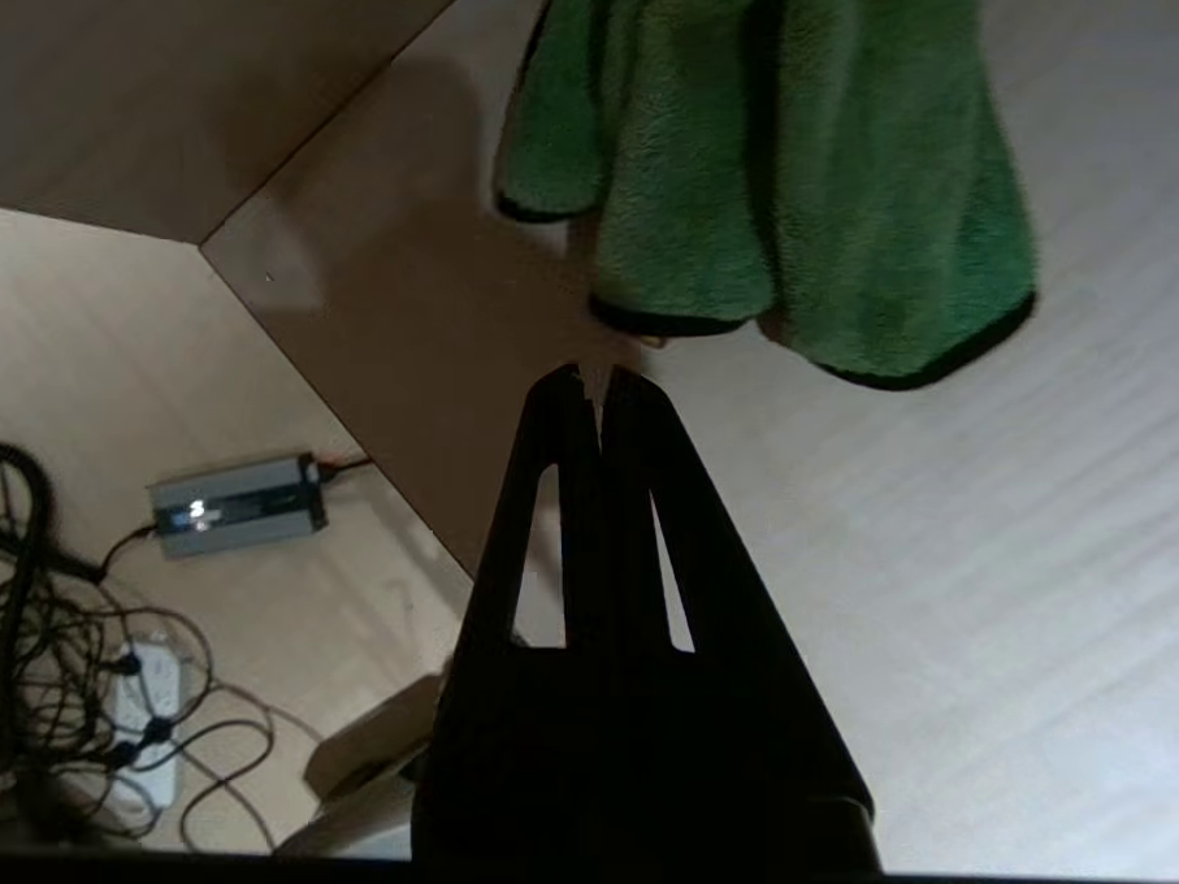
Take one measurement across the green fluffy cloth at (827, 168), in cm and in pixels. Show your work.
True size ≈ 13.5 cm
Edges: (501, 168), (1011, 168)
Size in the image = 1011 − 501 = 510 px
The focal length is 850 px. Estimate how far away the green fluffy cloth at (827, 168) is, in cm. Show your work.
Distance from the camera = focal length × true size / size in the image = 850 × 13.5 / 510 = 22.5 cm
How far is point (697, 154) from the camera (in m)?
0.216
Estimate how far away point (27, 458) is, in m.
1.083
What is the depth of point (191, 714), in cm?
111.0
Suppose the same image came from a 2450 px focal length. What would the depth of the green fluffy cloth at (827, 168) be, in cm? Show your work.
Distance from the camera = focal length × true size / size in the image = 2450 × 13.5 / 510 = 64.9 cm
